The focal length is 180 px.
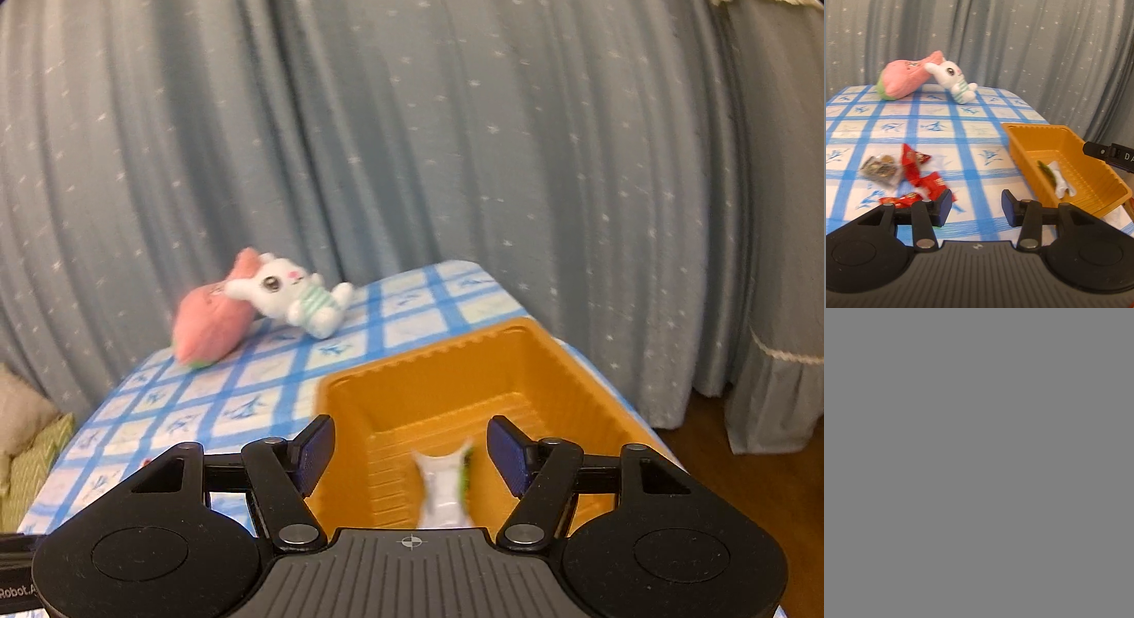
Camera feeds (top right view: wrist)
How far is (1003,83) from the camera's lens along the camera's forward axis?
883mm

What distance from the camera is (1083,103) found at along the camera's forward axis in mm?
1034

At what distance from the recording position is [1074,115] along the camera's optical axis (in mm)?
1095

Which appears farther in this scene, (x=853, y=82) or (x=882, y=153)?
(x=853, y=82)

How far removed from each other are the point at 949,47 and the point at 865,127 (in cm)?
50.3

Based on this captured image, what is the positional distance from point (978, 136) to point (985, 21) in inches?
21.41

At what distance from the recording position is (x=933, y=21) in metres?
0.54

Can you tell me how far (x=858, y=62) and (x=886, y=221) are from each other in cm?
83.7

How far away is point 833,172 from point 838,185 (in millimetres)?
43

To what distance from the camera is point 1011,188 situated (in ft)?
1.08

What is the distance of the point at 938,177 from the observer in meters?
0.28

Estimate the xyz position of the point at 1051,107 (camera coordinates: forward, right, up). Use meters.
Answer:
(1.111, 0.489, 0.310)

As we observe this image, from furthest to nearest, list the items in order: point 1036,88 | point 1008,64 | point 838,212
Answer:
point 1036,88 > point 1008,64 > point 838,212

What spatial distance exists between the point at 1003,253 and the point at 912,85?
0.58m

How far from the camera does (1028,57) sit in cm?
80.5

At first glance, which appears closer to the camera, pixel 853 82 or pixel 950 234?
pixel 950 234

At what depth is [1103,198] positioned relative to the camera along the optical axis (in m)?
0.32

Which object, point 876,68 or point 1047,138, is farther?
point 876,68

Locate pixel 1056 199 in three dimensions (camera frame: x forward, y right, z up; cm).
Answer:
(23.3, 11.0, -6.6)

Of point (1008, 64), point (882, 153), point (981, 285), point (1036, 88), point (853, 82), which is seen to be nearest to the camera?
point (981, 285)

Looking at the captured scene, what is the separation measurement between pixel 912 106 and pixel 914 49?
41.6cm

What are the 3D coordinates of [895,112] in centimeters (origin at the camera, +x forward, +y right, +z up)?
(46.8, -24.7, 12.0)

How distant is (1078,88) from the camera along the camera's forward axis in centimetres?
99.3
